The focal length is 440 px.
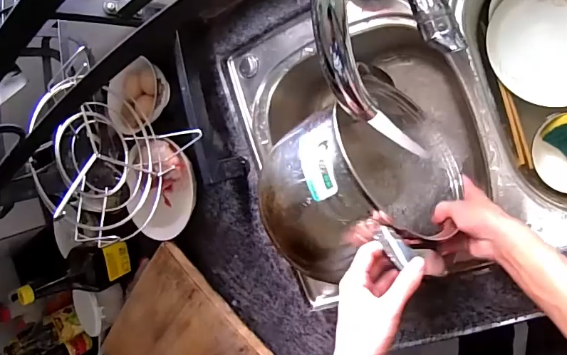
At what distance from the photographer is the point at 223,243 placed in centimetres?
72.7

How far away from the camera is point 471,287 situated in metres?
0.534

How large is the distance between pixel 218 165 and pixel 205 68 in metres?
0.184

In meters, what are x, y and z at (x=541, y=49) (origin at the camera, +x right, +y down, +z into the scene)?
(0.375, -0.213, 0.570)

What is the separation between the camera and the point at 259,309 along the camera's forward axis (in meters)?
0.706

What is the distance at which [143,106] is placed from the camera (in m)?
0.714

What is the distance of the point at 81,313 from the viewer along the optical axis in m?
0.839

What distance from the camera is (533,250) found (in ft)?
1.285

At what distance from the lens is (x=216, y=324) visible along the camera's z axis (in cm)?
70.0

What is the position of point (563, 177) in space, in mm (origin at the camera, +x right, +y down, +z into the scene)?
(419, -13, 571)

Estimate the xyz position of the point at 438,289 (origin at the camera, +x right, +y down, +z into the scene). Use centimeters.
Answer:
(20.6, 15.0, 55.2)

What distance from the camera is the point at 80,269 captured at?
772 mm

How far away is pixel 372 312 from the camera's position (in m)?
0.394
